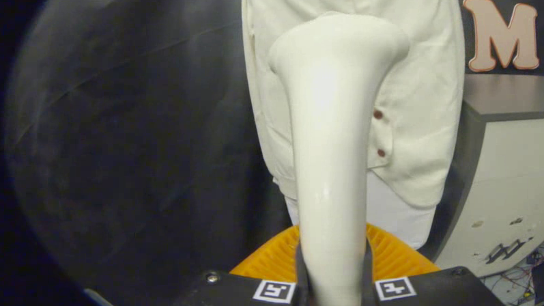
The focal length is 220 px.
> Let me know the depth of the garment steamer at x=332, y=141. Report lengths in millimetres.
93
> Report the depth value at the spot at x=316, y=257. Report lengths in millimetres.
95
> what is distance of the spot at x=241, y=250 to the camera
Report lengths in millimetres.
683
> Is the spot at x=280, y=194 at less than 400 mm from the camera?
No
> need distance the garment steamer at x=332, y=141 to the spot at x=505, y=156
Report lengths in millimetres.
388
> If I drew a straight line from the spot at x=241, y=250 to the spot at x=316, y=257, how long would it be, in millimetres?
679
